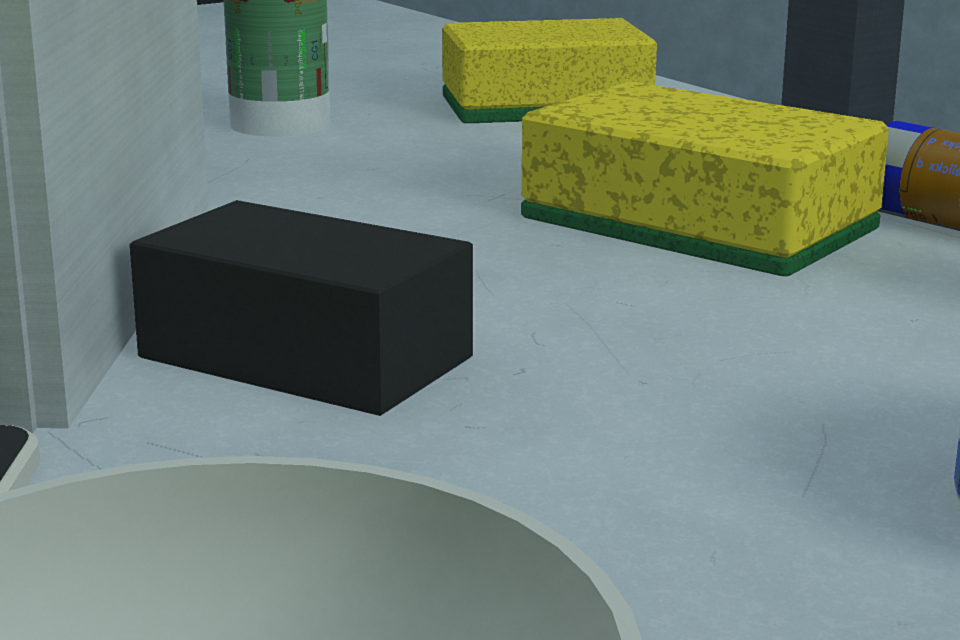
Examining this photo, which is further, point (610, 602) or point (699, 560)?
point (699, 560)

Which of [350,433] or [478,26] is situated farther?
[478,26]

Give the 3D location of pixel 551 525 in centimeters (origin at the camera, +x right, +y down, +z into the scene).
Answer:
(1.6, 4.5, 35.9)

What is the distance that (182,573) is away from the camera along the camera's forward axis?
292 mm

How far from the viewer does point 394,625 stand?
0.285m

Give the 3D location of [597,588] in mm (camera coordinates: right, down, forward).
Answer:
(18, 42, 252)

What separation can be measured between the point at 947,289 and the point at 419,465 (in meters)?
0.205

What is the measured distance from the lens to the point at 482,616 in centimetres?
27.7

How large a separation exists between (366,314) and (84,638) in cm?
14.1

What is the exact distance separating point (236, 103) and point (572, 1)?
3.119 metres

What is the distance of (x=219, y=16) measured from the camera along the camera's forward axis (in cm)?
95.2

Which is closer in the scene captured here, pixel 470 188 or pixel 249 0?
pixel 470 188

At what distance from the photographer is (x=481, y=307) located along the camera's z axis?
49.0cm

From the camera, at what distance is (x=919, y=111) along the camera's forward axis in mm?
3530

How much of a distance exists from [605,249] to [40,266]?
21.2 cm

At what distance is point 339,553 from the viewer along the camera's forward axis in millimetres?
292

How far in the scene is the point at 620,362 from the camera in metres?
0.449
